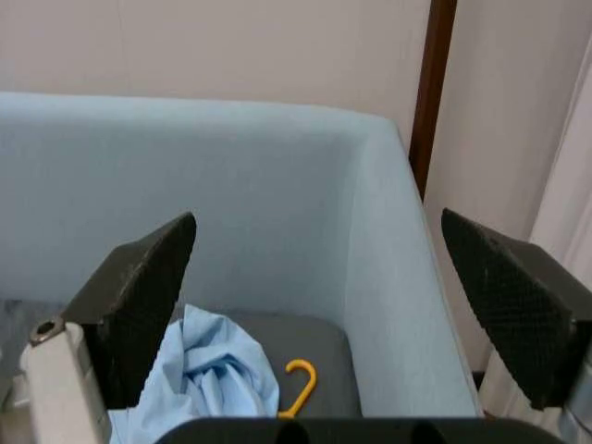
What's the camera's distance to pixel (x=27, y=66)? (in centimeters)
44.3 cm.

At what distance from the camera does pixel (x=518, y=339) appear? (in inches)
3.1 in.

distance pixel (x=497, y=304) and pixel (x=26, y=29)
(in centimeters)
60.8 cm.

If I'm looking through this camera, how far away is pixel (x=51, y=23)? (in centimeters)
42.8 cm.

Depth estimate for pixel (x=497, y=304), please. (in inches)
3.4 in.

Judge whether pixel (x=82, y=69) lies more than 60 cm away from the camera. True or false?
False.

